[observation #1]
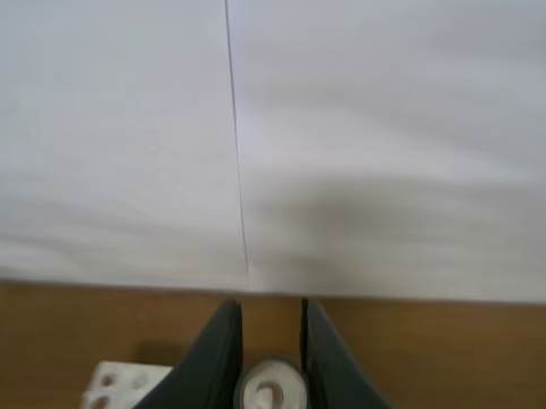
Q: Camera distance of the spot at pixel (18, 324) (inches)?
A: 19.0 inches.
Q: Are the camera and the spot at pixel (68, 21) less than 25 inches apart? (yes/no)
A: Yes.
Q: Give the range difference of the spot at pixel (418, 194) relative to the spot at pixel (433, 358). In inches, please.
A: -2.9 inches.
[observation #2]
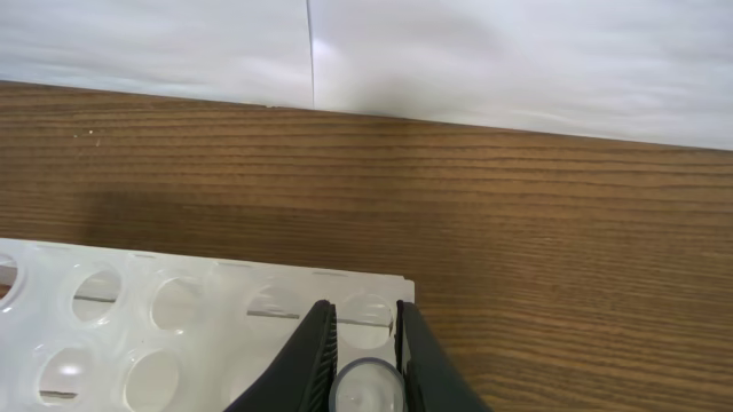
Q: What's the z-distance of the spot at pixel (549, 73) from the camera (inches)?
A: 9.1 inches.
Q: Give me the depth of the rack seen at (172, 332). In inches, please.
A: 4.7 inches.
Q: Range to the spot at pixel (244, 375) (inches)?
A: 4.5 inches.
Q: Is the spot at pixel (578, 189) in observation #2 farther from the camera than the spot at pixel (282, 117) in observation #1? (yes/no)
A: No.
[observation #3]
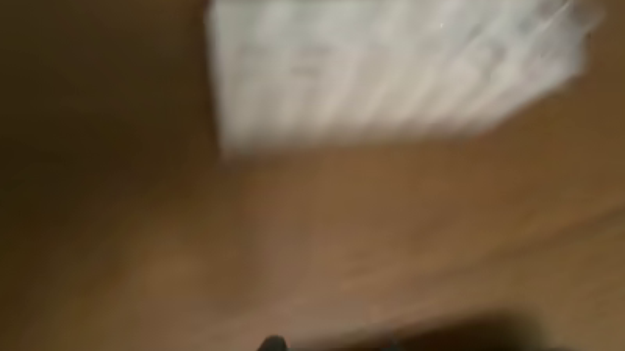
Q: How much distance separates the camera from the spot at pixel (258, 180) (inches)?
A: 12.2 inches.
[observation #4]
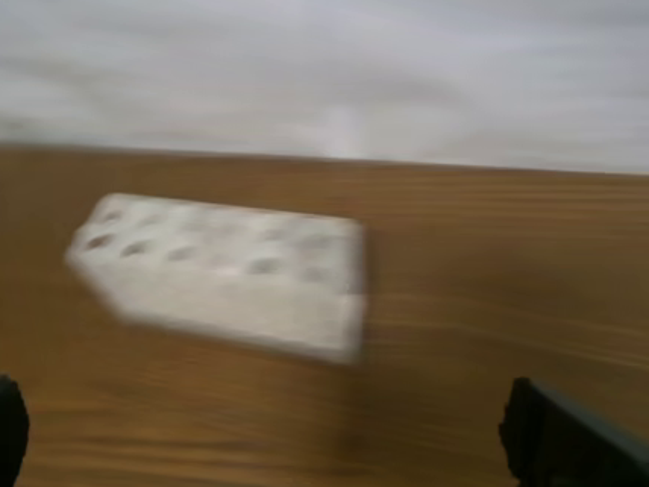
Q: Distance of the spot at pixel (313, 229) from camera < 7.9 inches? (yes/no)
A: No.
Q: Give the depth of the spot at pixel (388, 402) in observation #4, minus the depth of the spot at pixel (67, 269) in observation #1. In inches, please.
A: -7.5 inches.
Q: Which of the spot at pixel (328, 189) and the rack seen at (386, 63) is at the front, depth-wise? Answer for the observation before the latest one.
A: The rack seen at (386, 63).
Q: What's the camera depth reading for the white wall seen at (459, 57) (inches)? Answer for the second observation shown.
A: 8.9 inches.
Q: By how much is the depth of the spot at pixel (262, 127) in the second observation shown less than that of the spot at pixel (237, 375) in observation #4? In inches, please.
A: 3.2 inches.
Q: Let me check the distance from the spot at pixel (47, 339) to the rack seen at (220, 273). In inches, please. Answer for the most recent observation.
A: 7.4 inches.
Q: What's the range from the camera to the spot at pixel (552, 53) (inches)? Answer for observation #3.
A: 10.0 inches.
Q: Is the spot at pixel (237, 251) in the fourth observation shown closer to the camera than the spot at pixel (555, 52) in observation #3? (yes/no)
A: No.
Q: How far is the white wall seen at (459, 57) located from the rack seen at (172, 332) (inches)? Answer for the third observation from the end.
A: 8.1 inches.
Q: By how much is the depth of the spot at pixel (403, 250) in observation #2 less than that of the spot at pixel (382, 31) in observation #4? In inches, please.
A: 4.9 inches.
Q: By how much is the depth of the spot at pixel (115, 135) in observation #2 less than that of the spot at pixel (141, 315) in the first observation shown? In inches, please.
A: 9.2 inches.
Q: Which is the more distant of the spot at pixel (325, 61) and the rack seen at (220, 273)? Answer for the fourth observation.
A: The spot at pixel (325, 61).
